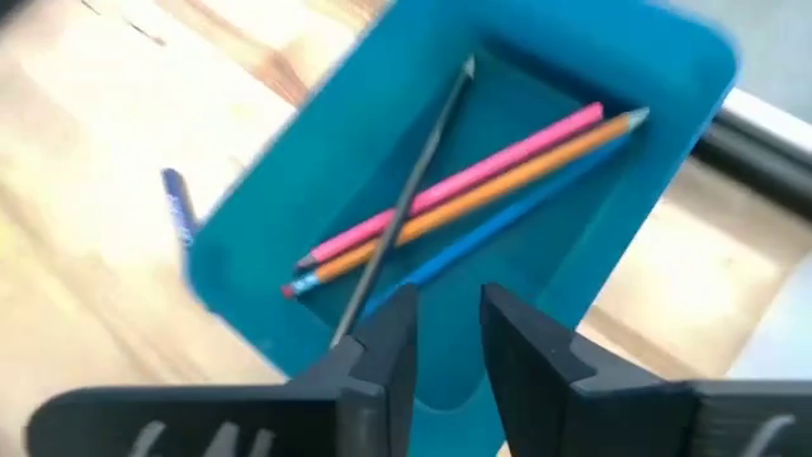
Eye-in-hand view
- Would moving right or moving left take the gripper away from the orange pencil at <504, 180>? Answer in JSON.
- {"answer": "left"}
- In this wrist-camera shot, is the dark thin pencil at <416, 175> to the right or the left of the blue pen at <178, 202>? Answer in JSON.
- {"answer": "right"}
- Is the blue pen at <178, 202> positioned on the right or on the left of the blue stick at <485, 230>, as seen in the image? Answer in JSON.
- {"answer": "left"}
